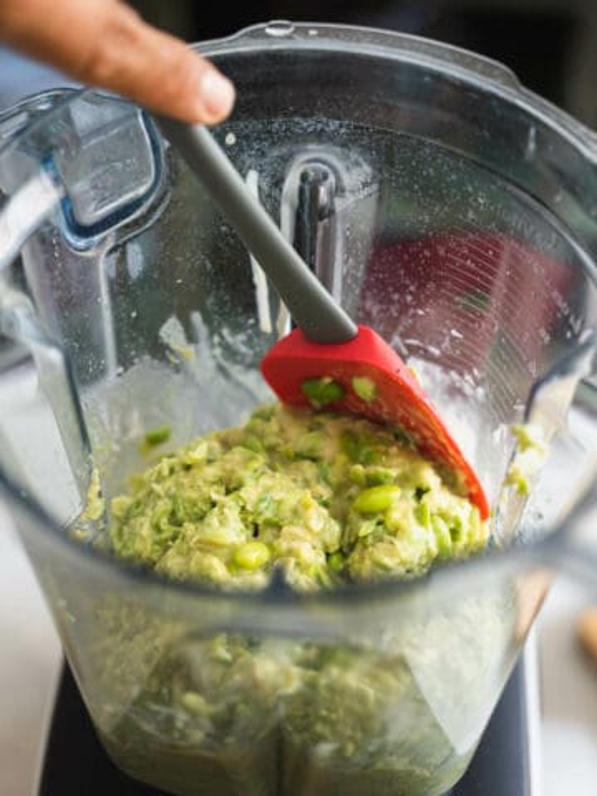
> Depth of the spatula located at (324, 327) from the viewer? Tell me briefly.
The spatula located at (324, 327) sits about 611 mm away.
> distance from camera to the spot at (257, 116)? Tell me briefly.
Maybe 631 mm.
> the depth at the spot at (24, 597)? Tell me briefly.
It's about 679 mm away.
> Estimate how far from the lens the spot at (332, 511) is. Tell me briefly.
It's roughly 602 mm from the lens.
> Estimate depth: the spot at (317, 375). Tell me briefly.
Close to 626 mm.
